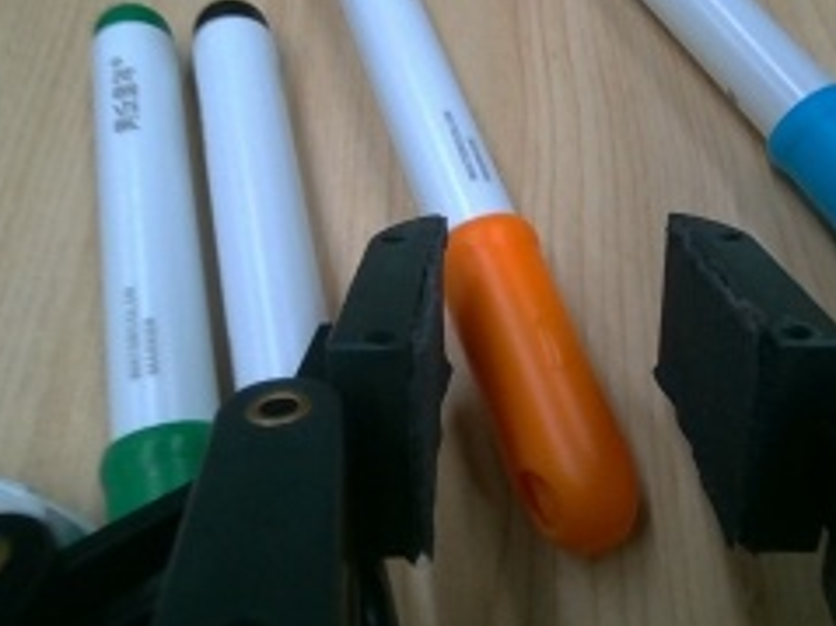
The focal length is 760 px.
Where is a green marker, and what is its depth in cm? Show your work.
Position in the image: (145, 225)
Edge pixels: (104, 262), (205, 259)
Apparent size = sqrt((205 - 104)^2 + (262 - 259)^2) = 101 px
True size ≈ 1.4 cm
Distance = focal length * true size / apparent size = 760 * 1.4 / 101 = 10.5 cm
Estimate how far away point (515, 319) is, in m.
0.092
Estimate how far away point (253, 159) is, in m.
0.123
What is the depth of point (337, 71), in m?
0.151
